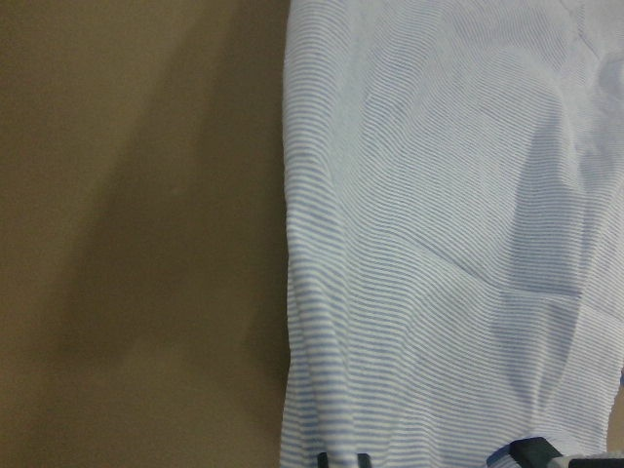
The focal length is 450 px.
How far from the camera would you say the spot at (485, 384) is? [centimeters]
The spot at (485, 384) sits about 24.2 centimeters away.

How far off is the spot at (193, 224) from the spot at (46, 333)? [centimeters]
Around 7.0 centimeters.

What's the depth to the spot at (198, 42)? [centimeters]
About 21.0 centimeters from the camera.

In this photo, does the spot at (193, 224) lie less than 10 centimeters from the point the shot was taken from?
No.

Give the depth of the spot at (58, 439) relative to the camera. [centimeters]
Around 16.6 centimeters.

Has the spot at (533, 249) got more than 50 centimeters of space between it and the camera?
No.

